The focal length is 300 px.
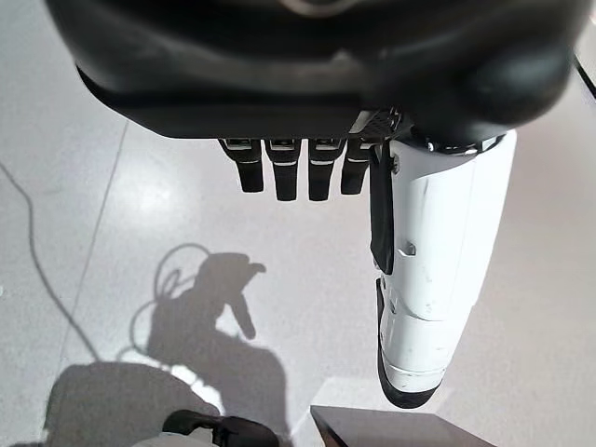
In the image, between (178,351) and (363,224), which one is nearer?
(178,351)

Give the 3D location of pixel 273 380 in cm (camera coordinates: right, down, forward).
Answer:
(-5.6, 27.5, 51.8)

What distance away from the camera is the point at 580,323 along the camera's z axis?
761 mm

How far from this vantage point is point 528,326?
0.712 meters

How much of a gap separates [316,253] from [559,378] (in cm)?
63.2

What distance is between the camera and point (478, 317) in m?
0.683

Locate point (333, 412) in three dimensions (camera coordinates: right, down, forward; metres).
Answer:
(0.047, 0.327, 0.515)

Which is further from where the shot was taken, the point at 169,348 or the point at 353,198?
the point at 353,198

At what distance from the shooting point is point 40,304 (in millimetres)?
462

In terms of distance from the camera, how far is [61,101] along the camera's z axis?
22.94 inches

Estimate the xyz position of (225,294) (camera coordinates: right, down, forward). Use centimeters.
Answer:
(-14.5, 13.5, 54.5)

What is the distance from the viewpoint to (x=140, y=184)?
22.50 inches

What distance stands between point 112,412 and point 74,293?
188mm

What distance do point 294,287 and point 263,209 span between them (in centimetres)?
17.2

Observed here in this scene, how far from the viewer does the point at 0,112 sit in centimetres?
54.2

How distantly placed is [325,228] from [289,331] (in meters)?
0.221

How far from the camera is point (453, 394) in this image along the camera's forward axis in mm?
605

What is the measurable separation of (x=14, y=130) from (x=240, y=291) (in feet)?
1.627

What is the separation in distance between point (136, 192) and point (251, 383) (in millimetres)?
399

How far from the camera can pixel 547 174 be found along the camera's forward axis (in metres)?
0.921
